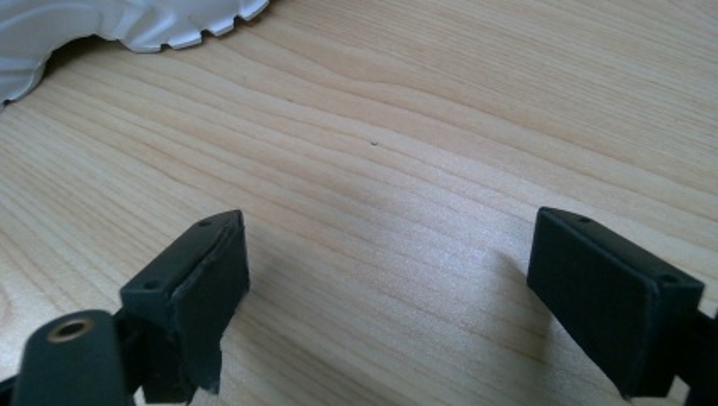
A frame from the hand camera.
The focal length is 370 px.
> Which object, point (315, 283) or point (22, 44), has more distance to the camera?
Point (22, 44)
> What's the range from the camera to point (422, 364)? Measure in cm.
~9 cm
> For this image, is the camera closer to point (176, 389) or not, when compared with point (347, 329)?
Yes
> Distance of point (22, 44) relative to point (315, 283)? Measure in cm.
~14 cm
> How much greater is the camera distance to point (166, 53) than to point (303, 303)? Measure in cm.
~5 cm
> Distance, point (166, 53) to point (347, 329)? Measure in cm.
~13 cm
